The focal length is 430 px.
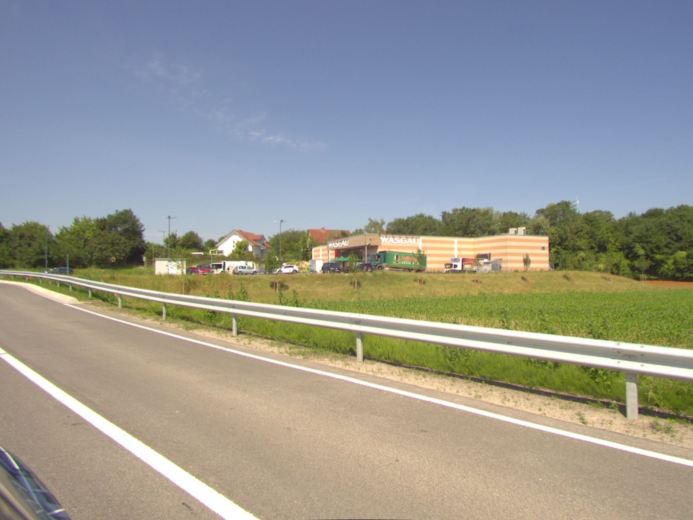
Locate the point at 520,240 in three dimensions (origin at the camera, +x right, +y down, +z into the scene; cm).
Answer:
(3133, -333, 7652)

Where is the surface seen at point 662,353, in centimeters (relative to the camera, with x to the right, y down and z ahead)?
(1343, 389, 1787)

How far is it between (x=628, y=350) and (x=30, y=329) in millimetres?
21679

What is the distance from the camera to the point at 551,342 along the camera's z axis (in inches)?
828

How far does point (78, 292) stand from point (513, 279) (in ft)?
201

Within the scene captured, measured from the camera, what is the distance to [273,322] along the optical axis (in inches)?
405

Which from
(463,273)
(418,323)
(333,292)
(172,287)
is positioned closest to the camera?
(418,323)

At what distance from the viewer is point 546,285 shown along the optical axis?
67.1m

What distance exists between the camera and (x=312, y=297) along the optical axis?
50.5 meters

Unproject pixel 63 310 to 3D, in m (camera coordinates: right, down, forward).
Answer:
(-9.35, 1.62, 14.69)

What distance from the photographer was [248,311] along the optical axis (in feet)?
31.2

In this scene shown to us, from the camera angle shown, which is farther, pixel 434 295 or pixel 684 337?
pixel 434 295

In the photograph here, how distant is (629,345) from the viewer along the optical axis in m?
18.1

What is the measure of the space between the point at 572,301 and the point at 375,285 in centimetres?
2339

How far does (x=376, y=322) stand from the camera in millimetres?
29931

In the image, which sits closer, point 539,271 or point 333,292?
point 333,292

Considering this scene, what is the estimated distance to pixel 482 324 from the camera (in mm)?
27807

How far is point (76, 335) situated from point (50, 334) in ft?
2.06

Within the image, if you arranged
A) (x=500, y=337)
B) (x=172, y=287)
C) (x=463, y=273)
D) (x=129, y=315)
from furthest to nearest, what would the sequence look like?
(x=463, y=273), (x=172, y=287), (x=500, y=337), (x=129, y=315)

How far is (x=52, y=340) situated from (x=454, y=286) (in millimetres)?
56410

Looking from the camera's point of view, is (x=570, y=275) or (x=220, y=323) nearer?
(x=220, y=323)

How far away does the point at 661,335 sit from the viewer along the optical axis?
2066cm

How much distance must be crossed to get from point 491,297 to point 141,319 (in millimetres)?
44596
